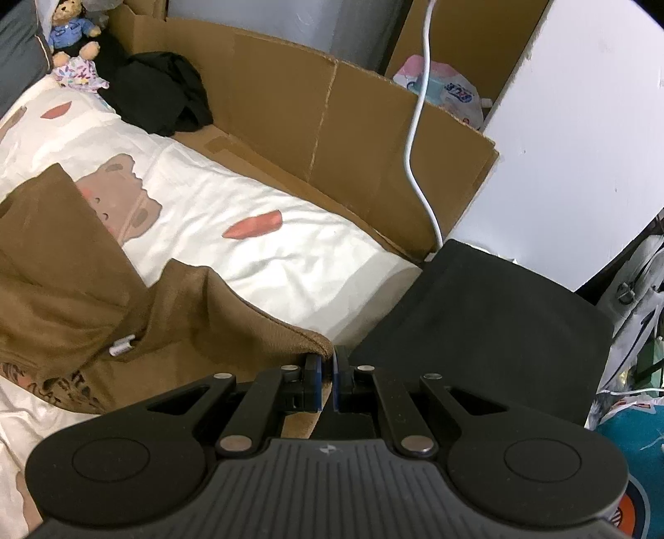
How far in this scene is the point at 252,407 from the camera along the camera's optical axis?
0.068 m

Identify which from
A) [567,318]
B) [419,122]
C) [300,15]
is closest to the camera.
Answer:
[567,318]

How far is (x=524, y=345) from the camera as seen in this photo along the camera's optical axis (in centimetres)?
25.3

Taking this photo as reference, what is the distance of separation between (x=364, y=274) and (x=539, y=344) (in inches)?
8.96

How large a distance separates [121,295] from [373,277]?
30.5 centimetres

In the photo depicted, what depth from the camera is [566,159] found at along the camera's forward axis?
0.247 m

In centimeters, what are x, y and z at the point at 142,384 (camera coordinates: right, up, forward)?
(-15.0, -8.3, 20.7)

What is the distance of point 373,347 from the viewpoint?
24.4 cm

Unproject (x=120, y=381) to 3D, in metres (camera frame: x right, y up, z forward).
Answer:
(-0.178, -0.085, 0.211)

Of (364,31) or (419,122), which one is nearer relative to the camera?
(419,122)

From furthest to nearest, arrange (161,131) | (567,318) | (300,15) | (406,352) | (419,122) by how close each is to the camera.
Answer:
(161,131) → (300,15) → (419,122) → (567,318) → (406,352)

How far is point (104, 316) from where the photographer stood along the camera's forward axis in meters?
0.255

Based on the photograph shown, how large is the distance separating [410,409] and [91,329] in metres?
0.312

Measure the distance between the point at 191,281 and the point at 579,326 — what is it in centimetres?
39.0

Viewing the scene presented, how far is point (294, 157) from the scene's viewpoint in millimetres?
482

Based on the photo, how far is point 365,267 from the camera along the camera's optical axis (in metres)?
0.398

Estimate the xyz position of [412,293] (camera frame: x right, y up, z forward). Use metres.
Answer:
(0.077, -0.011, 0.282)

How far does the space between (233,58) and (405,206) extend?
0.396 metres

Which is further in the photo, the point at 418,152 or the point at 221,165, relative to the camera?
the point at 221,165

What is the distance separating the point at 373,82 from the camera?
0.325m

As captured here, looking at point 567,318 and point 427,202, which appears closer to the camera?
point 567,318

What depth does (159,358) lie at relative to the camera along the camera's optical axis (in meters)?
0.215

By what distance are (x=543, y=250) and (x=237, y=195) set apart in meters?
0.431
